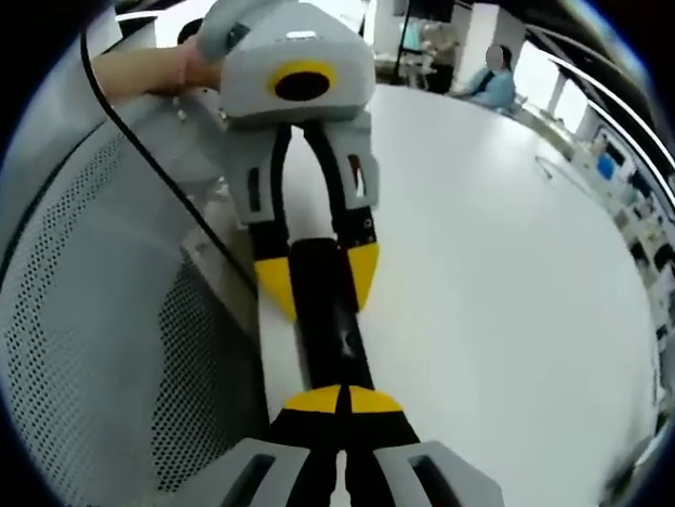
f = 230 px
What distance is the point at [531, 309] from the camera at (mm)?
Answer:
167 mm.
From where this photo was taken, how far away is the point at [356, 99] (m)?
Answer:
0.096 m.
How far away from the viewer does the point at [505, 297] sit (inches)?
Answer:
6.9 in.
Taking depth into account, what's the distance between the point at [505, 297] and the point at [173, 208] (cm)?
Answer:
32.6 cm.
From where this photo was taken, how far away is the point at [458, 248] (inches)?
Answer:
8.0 in.
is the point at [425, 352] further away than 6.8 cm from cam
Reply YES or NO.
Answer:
YES.
